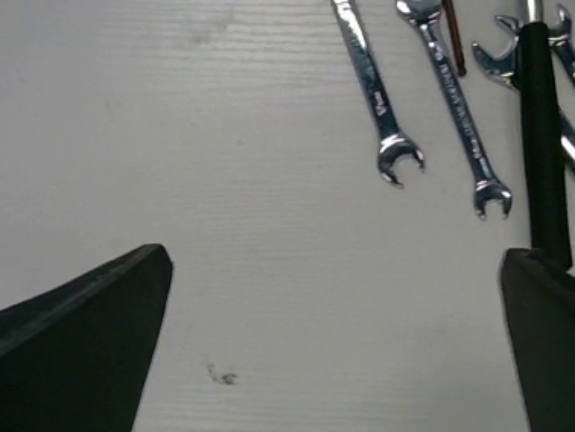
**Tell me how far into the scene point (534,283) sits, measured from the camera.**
11.8 centimetres

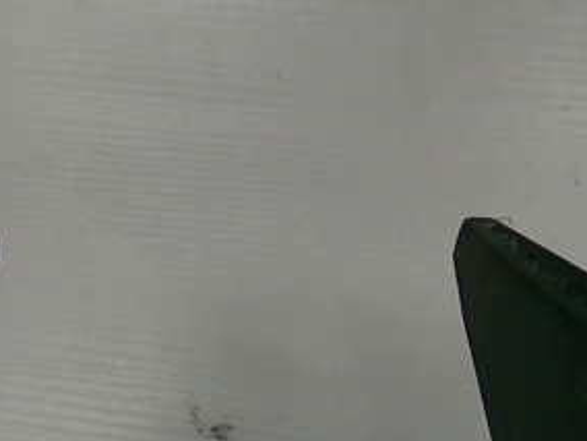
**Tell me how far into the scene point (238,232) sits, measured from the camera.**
29.0 centimetres

